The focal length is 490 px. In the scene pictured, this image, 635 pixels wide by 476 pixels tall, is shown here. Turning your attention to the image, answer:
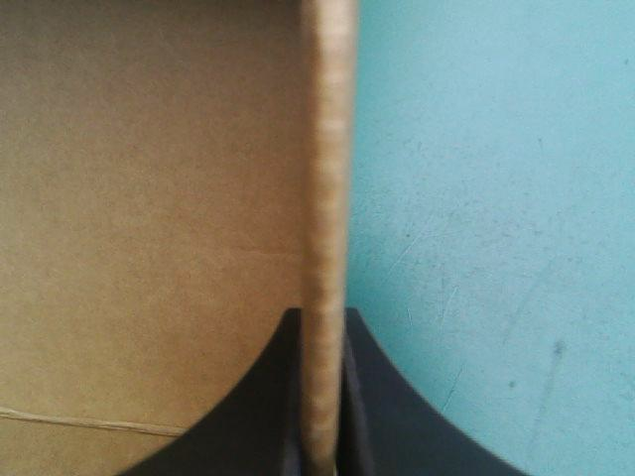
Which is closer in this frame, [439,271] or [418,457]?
[418,457]

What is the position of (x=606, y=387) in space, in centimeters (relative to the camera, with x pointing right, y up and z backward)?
(18.0, -10.7, -30.6)

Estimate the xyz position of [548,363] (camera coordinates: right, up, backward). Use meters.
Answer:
(0.148, -0.095, -0.315)

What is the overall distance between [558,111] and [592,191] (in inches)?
2.54

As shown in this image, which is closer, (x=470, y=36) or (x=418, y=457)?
(x=418, y=457)

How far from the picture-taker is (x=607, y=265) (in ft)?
1.070

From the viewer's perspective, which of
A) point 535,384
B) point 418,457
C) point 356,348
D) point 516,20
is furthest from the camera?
point 516,20

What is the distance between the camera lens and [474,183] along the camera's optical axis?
357 mm

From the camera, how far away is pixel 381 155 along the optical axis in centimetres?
37.6

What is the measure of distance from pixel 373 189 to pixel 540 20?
7.34 inches

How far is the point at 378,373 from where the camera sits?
8.9cm

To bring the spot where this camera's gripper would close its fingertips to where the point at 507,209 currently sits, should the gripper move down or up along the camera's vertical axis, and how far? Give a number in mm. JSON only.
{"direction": "up", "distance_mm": 36}

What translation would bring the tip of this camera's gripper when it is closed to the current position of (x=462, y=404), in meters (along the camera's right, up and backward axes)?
(0.093, -0.090, -0.195)

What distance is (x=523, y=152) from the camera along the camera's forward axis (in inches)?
14.06

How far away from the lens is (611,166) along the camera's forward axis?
1.127ft

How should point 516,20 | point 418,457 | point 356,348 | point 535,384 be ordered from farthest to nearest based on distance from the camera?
point 516,20
point 535,384
point 356,348
point 418,457

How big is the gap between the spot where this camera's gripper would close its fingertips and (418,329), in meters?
0.228

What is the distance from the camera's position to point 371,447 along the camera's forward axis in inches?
2.65

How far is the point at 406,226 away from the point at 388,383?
0.277 meters

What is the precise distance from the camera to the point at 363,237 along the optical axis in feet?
1.180

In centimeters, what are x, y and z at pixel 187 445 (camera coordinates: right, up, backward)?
(-1.7, -3.1, -6.5)

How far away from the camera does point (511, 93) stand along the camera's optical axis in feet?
1.219

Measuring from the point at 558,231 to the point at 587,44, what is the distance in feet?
0.489

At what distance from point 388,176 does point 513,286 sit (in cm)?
11.6

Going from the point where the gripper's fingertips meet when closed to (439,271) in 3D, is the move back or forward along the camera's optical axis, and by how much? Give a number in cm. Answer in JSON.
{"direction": "forward", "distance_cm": 22.1}

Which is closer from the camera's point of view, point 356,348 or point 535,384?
point 356,348

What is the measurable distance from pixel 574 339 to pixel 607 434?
5.7cm
